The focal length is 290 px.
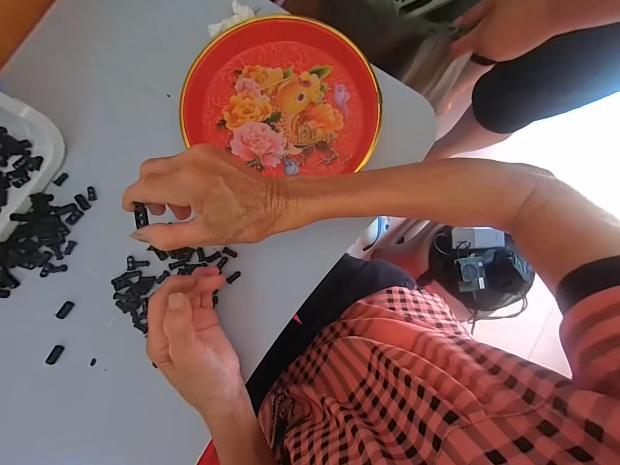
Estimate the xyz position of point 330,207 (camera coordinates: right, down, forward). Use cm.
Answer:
(1.7, -2.0, 23.7)

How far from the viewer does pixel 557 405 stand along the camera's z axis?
0.17 metres

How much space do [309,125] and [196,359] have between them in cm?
27.3

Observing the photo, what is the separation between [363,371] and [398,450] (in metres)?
0.10

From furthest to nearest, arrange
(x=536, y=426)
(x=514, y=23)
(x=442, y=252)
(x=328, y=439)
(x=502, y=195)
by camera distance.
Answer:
(x=442, y=252) > (x=514, y=23) > (x=328, y=439) > (x=502, y=195) > (x=536, y=426)

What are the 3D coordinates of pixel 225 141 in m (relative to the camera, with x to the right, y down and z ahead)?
(-0.100, -0.108, 0.341)

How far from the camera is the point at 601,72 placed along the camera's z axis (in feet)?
1.84

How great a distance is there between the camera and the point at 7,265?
0.32 m

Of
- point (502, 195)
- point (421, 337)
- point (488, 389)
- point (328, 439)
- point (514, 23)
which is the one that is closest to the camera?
point (488, 389)

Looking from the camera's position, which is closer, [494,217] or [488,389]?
[488,389]

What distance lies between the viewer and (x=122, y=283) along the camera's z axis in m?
0.32

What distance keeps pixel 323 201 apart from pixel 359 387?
0.681 feet

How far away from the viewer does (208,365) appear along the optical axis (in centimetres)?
25.1

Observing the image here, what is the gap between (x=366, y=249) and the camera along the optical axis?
1.04 meters

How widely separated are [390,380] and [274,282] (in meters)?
0.16

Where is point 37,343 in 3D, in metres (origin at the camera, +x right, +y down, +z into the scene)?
(-0.373, 0.153, 0.396)

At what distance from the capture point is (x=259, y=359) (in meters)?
0.32

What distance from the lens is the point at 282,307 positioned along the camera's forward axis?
338 millimetres

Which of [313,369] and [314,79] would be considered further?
[313,369]

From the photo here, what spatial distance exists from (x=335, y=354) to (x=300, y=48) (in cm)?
39.1

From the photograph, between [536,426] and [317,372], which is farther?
[317,372]

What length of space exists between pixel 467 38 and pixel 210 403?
1.707 ft

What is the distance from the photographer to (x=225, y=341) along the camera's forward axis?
30.1 cm
